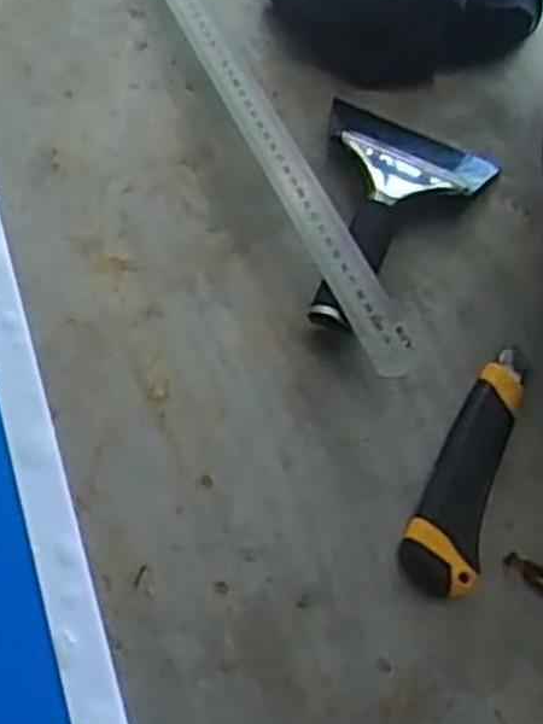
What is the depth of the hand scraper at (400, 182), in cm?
62.1
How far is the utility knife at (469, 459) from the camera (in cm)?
54.6
